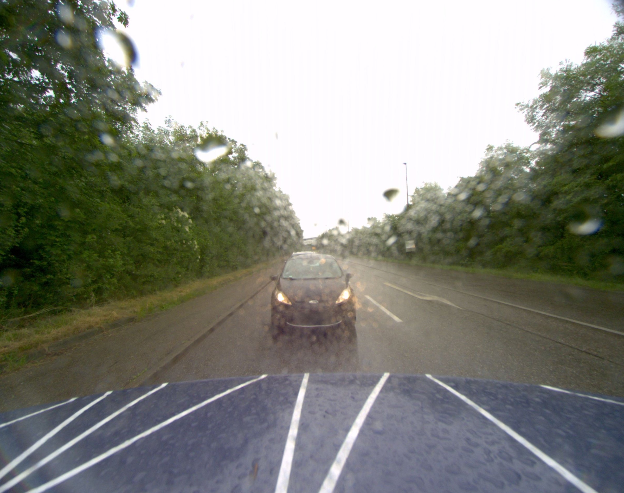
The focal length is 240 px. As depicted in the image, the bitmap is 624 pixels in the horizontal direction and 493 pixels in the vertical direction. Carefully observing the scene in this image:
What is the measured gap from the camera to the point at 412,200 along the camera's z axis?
92.8ft

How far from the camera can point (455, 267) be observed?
54.6ft

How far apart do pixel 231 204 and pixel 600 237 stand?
1972 cm

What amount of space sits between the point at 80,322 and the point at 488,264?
2024 centimetres

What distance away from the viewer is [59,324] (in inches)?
181

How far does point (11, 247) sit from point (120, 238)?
415 cm

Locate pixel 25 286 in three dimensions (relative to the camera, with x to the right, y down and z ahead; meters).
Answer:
(-6.10, 0.85, 4.89)

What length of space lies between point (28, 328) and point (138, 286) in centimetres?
259

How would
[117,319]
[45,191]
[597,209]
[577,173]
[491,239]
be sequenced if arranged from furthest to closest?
[491,239], [577,173], [597,209], [117,319], [45,191]

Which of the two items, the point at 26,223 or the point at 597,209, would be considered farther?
the point at 597,209

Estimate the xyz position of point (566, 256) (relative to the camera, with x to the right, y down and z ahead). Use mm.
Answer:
(10530, 414, 10005)

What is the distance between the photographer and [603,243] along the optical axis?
8.79m

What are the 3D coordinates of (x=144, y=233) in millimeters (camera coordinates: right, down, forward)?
(-5742, -443, 8024)

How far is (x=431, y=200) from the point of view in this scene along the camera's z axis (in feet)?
65.3

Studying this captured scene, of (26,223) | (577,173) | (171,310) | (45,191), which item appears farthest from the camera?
(577,173)

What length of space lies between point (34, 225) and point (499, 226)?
70.2 feet

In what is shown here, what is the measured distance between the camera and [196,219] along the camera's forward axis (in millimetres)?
12930

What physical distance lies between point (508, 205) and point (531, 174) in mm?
2626

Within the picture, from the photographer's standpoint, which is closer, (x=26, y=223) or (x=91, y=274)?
(x=26, y=223)

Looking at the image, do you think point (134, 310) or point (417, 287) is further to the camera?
point (417, 287)

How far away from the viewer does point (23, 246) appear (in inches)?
200

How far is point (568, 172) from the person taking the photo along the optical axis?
10564 mm

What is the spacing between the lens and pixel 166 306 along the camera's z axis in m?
7.22
